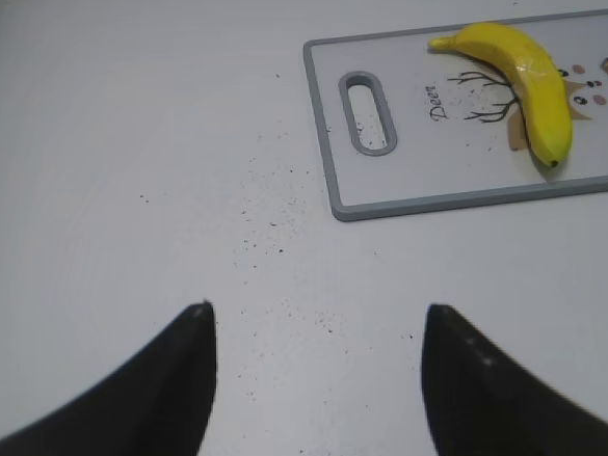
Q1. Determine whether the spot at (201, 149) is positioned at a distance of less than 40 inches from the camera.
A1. yes

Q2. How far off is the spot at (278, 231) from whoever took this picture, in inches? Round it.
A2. 16 inches

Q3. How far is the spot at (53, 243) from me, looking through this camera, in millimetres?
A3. 400 millimetres

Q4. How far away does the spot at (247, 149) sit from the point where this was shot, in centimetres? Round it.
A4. 45 centimetres

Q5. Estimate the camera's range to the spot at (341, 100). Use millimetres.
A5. 472 millimetres

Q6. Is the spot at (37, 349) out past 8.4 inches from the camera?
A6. yes

